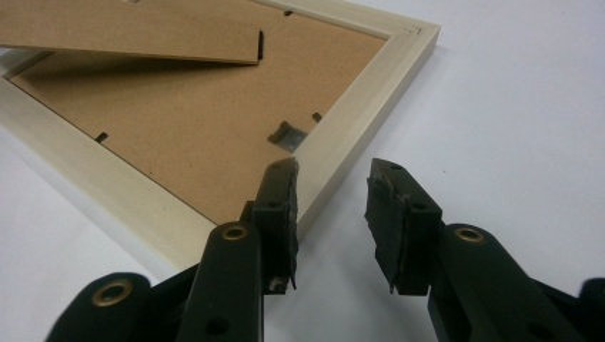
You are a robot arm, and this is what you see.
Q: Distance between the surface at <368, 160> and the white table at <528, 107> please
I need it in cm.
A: 9.9
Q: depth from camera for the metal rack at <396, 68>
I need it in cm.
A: metal rack not found
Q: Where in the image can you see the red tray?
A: no red tray in view
